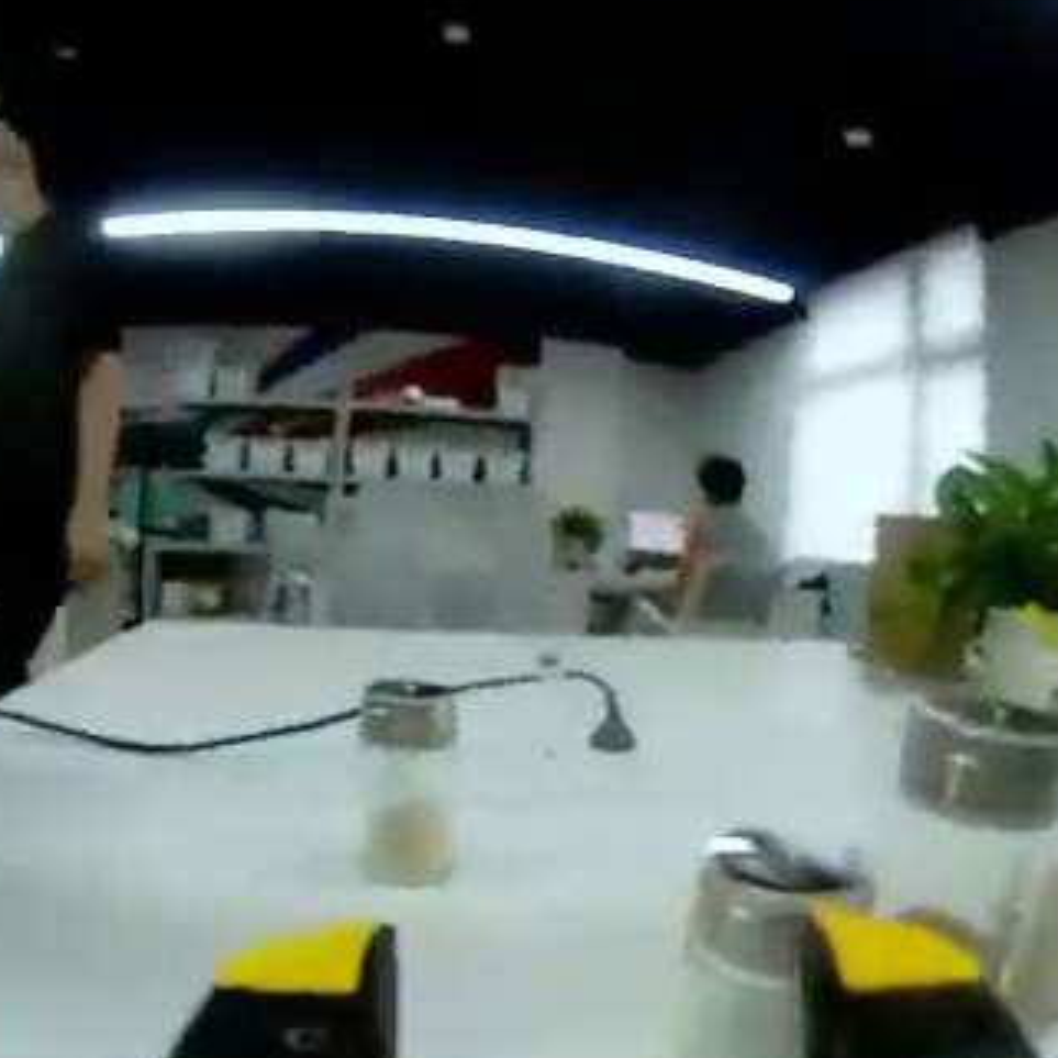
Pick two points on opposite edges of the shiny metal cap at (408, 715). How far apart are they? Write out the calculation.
Actual span ≈ 4.2 cm
Opposite edges: (360, 715), (456, 715)
Span in the image = 456 − 360 = 96 px
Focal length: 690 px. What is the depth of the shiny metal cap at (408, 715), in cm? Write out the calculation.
Depth = focal length × actual span / span in the image = 690 × 4.2 / 96 = 30.2 cm
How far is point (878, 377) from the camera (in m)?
3.459
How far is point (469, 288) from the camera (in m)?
4.800
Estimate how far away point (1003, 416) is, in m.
2.595
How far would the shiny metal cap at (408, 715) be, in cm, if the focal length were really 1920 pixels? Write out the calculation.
Depth = focal length × actual span / span in the image = 1920 × 4.2 / 96 = 84.0 cm
